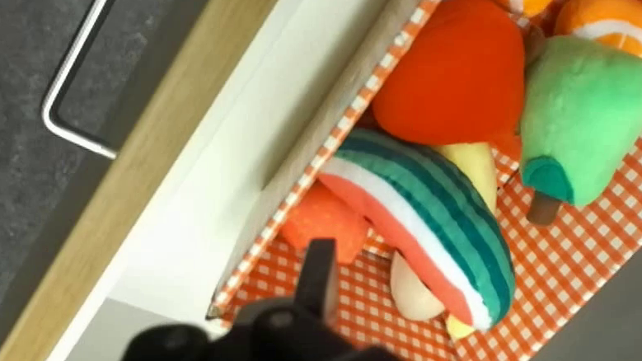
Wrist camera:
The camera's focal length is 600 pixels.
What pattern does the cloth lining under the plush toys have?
A checked pattern
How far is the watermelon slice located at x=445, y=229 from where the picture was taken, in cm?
About 27.7 centimeters.
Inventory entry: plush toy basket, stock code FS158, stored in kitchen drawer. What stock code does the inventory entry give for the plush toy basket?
The stock code is FS158.
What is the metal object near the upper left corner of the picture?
It is a drawer handle.
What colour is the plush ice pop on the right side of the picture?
The plush ice pop is green.
